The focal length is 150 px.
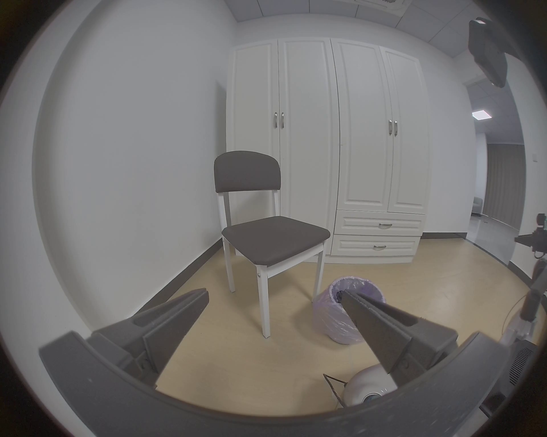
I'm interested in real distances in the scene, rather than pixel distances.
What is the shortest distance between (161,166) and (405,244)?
5.900ft

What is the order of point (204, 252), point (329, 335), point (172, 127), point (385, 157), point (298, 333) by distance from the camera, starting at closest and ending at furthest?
point (329, 335) → point (298, 333) → point (172, 127) → point (385, 157) → point (204, 252)

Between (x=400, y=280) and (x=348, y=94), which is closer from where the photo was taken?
(x=348, y=94)

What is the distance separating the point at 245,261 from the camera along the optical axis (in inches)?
46.65

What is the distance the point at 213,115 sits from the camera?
1052 millimetres

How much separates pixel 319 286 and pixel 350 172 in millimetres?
744

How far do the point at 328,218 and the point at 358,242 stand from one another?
1.018 feet

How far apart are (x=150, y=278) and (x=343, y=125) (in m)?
1.49

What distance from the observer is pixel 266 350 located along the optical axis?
1.609 ft

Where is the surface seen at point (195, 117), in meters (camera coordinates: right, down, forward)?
(-0.564, -0.736, 0.860)

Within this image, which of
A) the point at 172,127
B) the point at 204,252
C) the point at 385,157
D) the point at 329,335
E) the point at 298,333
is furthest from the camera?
the point at 204,252

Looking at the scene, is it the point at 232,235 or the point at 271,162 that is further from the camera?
the point at 271,162

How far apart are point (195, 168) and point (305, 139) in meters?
0.79

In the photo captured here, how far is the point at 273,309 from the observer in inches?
28.09

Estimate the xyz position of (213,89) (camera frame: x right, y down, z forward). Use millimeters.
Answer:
(-520, -1141, 971)

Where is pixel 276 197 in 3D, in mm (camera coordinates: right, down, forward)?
(19, -135, 878)

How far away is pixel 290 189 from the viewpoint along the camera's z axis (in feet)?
3.30

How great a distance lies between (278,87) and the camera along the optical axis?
2.629ft

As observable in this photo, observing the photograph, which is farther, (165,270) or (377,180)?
(377,180)

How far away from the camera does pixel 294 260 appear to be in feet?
1.74

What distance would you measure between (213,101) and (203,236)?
3.829 feet

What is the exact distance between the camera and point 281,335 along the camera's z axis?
56.4 centimetres

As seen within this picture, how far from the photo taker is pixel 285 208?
1051 mm
